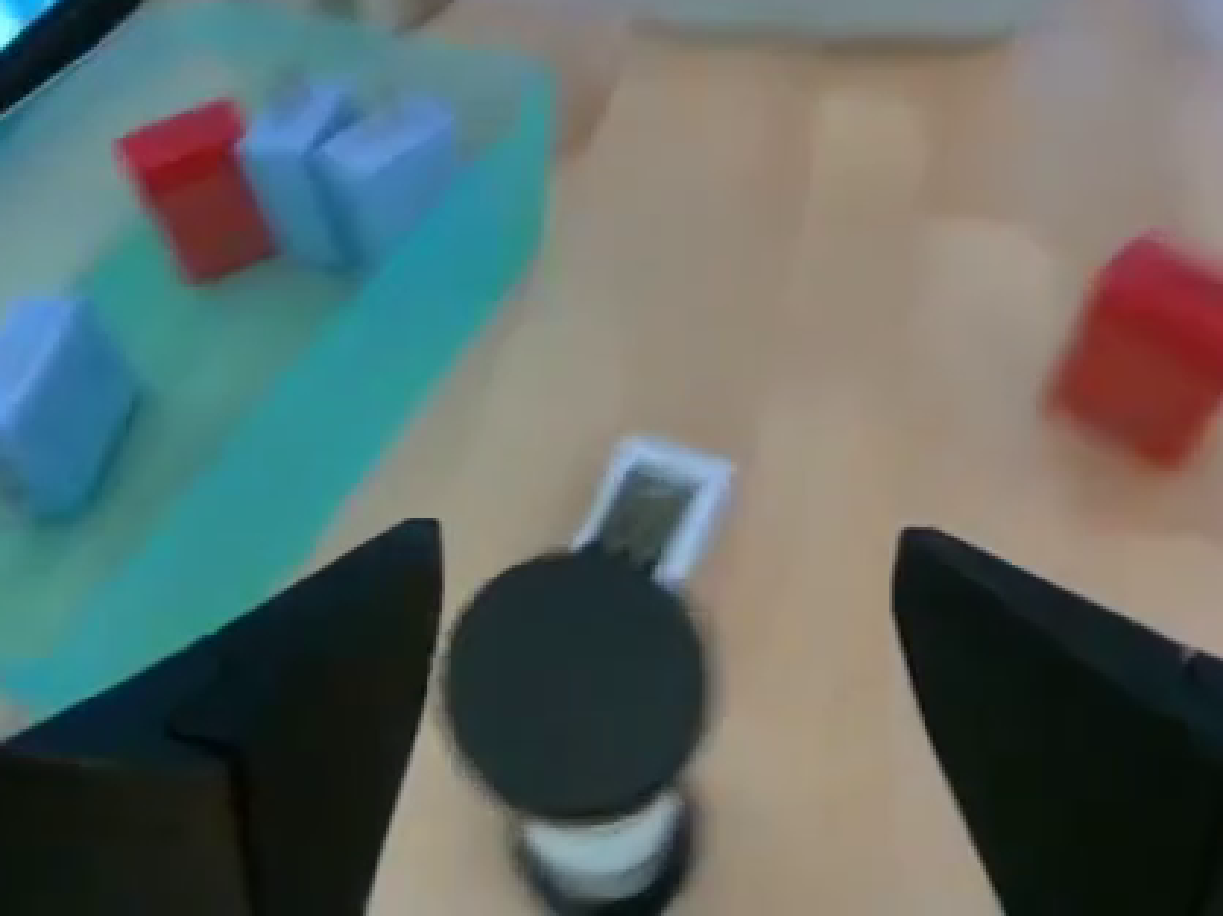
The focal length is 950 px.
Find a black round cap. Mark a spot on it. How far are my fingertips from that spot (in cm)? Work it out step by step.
Where the fingertips would meet: at (664, 564), depth ≈ 11.0 cm
Black round cap: at (577, 651), depth ≈ 15.8 cm
Forward = object depth − fingertip depth = 15.8 − 11.0 = 4.8 cm
Right of the fingertips ≈ -1.0 cm
Down from the fingertips ≈ 2.3 cm
Distance = √(forward² + right² + down²) = √(4.8² + (-1.0)² + 2.3²) = 5.4 cm
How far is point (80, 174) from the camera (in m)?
0.385
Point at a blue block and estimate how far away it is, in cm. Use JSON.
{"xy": [36, 408], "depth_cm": 28.5}
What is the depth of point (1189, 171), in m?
0.371
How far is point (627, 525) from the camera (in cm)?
27.6
